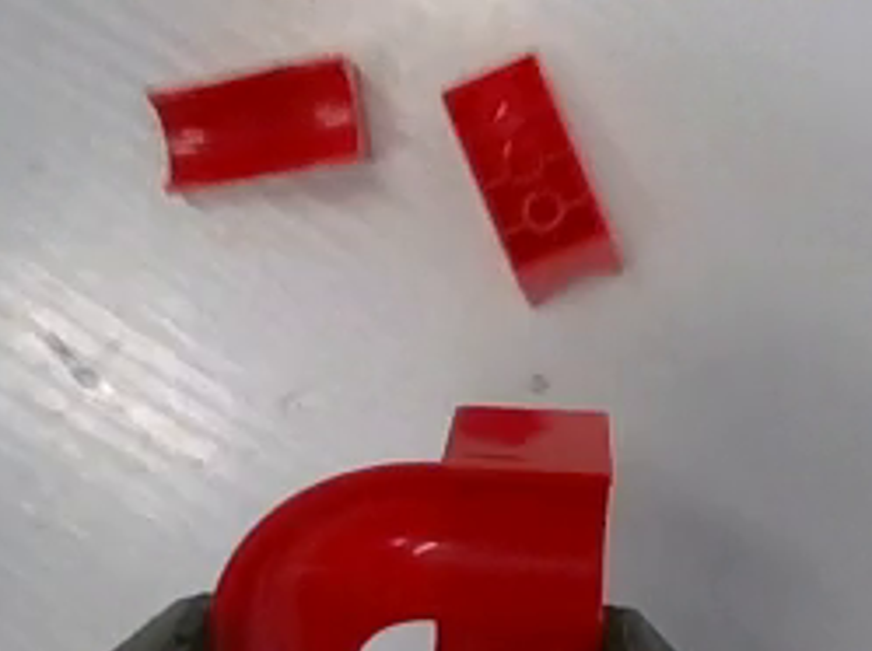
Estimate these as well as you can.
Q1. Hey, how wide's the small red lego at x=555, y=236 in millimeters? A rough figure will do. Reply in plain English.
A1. About 16 millimetres.

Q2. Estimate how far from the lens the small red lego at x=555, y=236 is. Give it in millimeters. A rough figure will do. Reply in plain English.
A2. I'd say 207 millimetres.

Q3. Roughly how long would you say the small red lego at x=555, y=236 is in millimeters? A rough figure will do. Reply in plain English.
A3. Somewhere around 33 millimetres.

